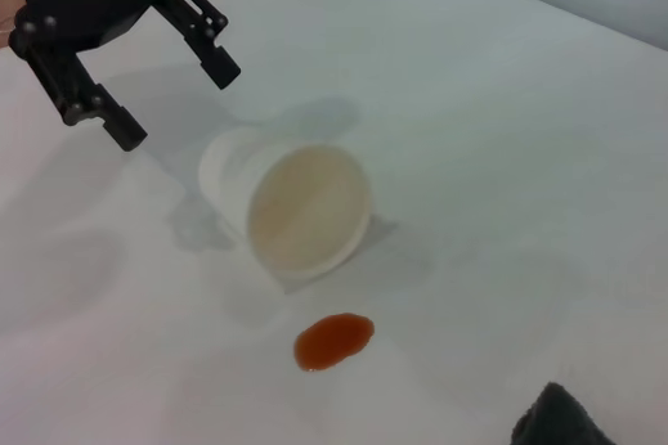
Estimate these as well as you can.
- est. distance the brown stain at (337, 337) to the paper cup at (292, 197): 7.7cm
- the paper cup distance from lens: 40.2cm
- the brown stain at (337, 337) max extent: 3.9cm
